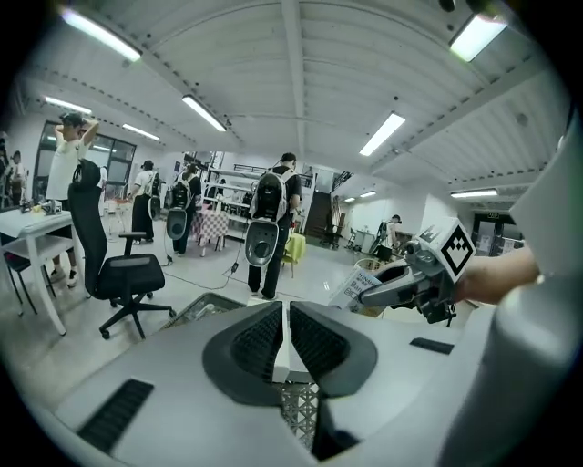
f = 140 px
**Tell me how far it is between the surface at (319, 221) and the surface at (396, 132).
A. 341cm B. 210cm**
A

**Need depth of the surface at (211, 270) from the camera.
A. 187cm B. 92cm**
A

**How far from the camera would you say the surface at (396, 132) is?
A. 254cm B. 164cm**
B

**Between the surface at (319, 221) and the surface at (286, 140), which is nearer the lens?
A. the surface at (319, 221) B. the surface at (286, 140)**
B

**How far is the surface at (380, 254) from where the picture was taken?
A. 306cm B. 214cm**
A

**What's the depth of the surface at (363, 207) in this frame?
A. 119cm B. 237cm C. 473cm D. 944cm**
C

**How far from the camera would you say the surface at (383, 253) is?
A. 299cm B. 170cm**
A

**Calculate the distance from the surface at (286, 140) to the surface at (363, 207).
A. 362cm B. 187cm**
A

